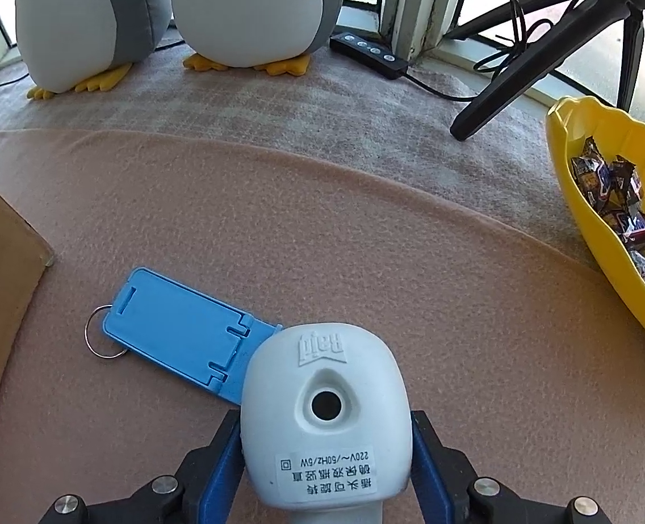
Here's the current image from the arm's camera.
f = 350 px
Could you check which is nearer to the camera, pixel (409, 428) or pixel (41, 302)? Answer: pixel (409, 428)
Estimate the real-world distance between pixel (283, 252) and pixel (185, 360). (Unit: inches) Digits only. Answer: 2.6
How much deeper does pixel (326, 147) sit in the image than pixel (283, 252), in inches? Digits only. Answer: 1.4
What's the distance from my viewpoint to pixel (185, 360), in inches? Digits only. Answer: 5.0
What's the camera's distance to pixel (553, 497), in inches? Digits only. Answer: 4.2
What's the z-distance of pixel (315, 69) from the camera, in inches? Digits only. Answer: 9.5
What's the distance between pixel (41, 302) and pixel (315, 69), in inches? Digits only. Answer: 9.5
